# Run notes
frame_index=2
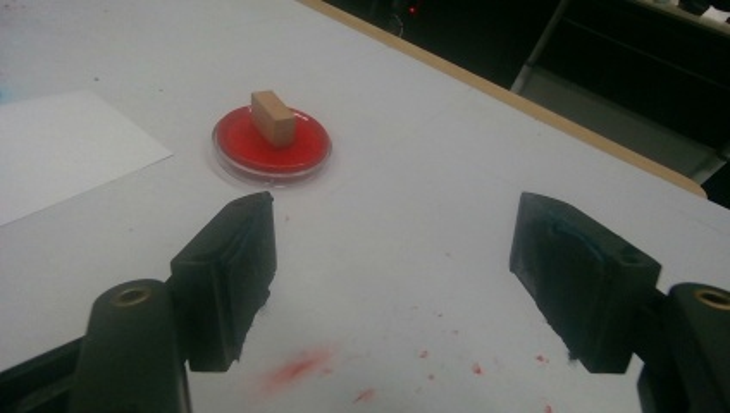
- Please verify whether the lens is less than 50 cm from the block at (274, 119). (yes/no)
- Yes.
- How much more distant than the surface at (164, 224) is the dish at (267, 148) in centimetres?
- Around 4.4 cm.
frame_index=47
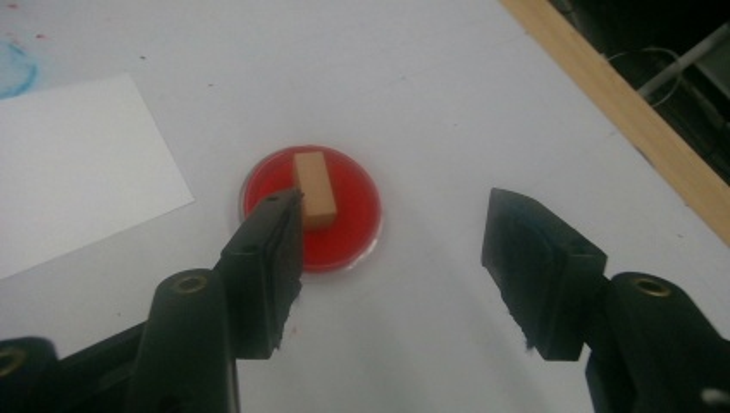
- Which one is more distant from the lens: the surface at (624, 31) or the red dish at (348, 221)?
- The surface at (624, 31).
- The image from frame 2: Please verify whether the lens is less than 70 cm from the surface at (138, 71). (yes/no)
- Yes.
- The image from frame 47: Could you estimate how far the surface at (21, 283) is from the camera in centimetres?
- Around 17.1 cm.
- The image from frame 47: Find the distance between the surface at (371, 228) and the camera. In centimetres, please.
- Around 20.9 cm.
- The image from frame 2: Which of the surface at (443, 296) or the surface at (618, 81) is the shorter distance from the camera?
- The surface at (443, 296).
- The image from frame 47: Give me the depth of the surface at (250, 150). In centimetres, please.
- Around 22.7 cm.
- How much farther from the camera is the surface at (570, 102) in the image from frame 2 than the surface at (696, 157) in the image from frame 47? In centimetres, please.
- 116.4 cm.
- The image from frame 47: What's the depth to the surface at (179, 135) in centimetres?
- Around 22.0 cm.
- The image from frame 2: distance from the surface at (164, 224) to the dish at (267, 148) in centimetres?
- Around 7.9 cm.
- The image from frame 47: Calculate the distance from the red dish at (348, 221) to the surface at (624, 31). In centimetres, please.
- Around 169.2 cm.
